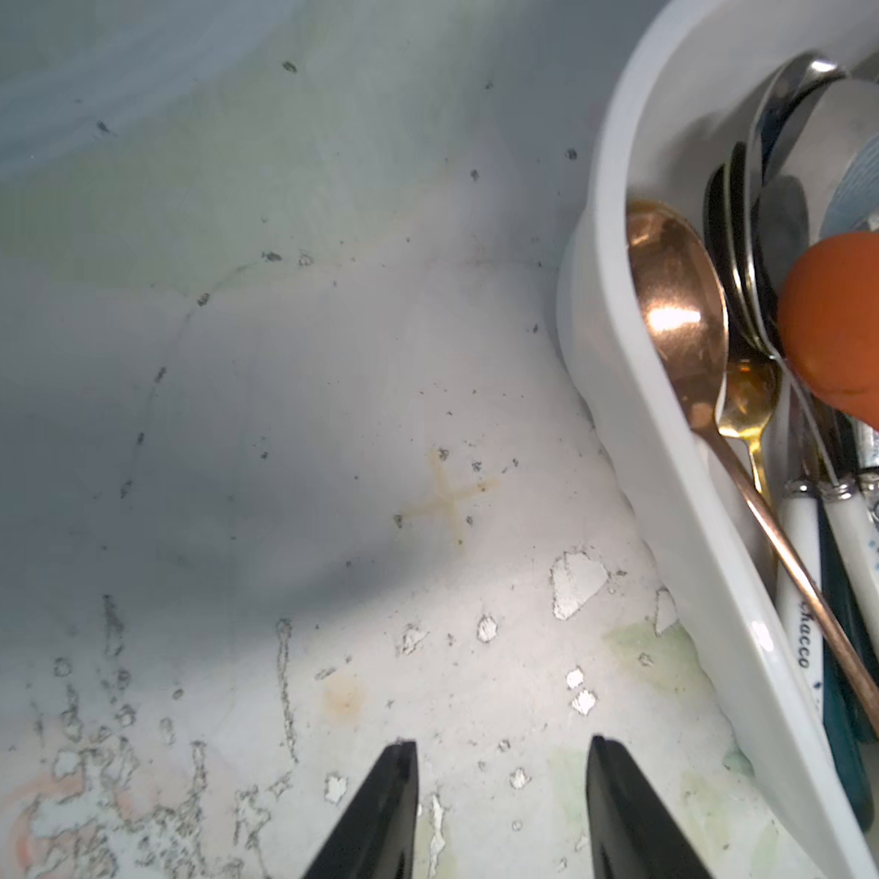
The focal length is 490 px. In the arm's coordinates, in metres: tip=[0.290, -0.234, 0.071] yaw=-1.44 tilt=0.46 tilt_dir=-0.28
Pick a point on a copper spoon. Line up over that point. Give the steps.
Copper spoon: at (674, 297)
Spot straight below the gripper: (470, 622)
Offset right in the picture ≈ 0.047 m
Offset up in the picture ≈ 0.086 m
Picture right, in the arm's axes = (cos(yaw), sin(yaw)) = (cos(-1.44), sin(-1.44)) = (0.130, -0.991)
Picture up, in the arm's axes = (-sin(yaw), cos(yaw)) = (0.991, 0.130)
Move = offset right * picture right + offset up * picture up = 0.047 * (0.130, -0.991) + 0.086 * (0.991, 0.130) = (0.091, -0.035) m
Goal = tip + move = (0.290, -0.234) + (0.091, -0.035) = (0.381, -0.269) m
Length of the move = sqrt(0.091^2 + (-0.035)^2) = 0.097 m
Lined up to begin with (within 0.02 m)? 0.097 >= 0.02, so no
